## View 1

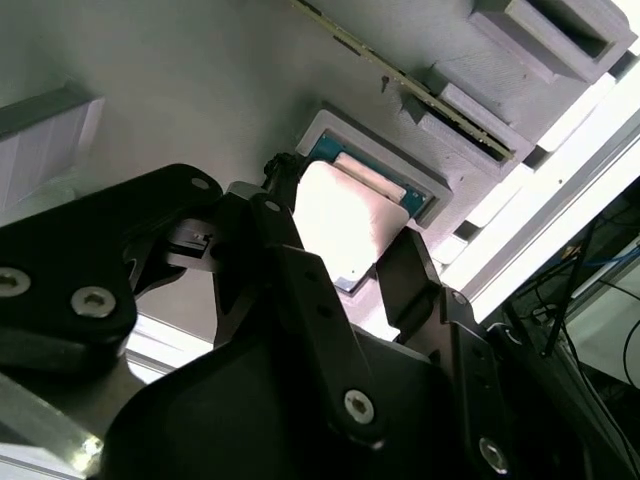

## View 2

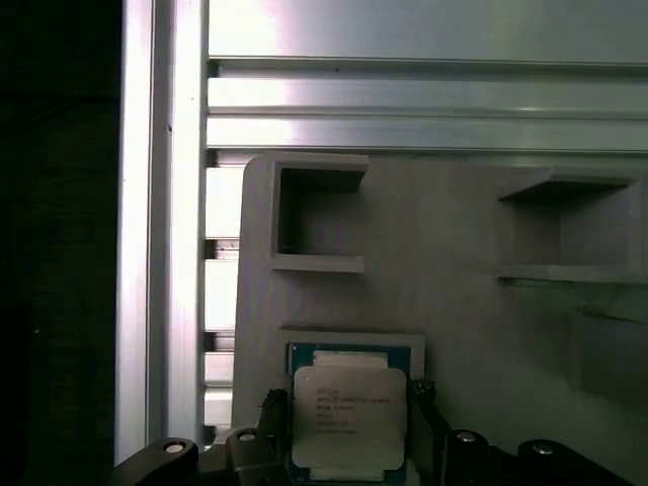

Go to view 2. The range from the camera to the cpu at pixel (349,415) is 6 in.
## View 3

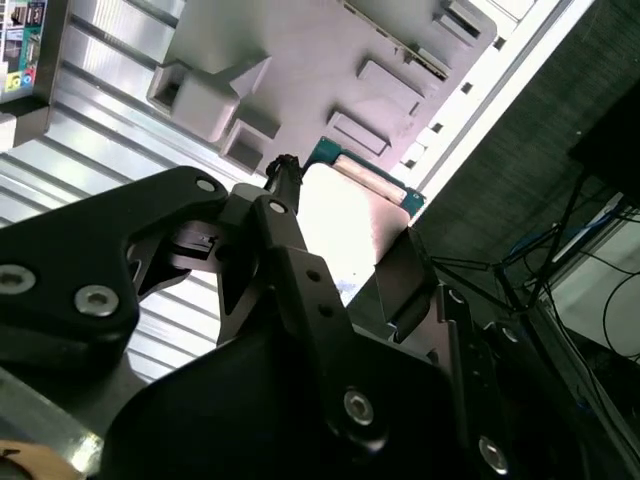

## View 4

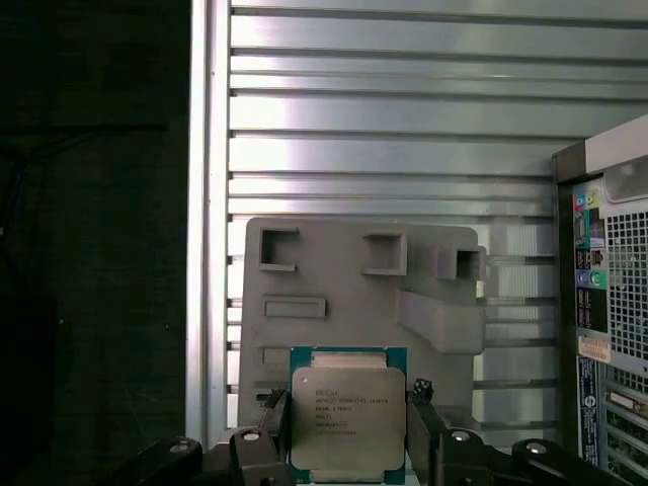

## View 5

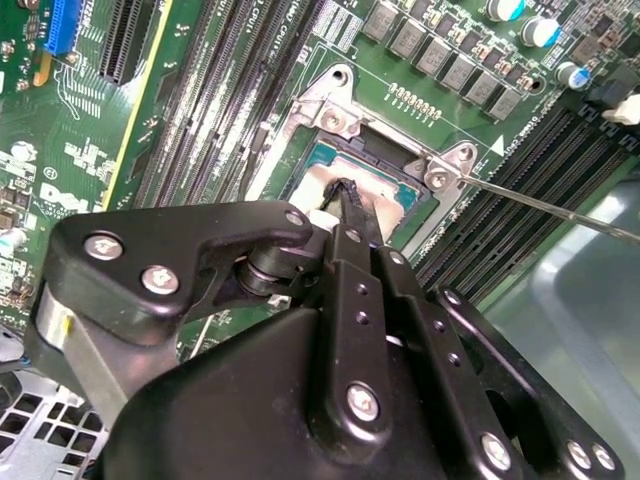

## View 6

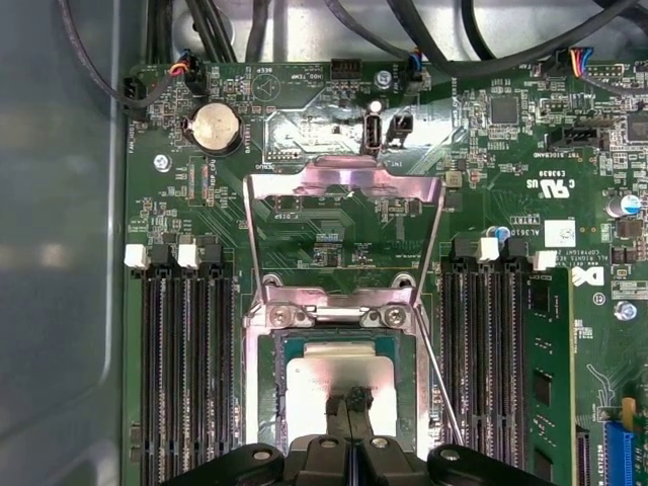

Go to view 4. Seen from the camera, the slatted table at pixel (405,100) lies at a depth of 15 in.
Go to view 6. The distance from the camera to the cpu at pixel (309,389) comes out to 6 in.
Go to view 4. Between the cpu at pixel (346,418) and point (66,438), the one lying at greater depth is point (66,438).
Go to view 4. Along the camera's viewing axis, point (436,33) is 15 in out.
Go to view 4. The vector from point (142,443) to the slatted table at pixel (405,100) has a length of 49 in.
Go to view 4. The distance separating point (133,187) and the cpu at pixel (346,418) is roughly 48 in.
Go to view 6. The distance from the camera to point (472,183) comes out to 7 in.
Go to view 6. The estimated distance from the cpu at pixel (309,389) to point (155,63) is 6 in.
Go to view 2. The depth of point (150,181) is 7 in.
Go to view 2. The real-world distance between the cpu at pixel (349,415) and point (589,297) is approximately 4 in.
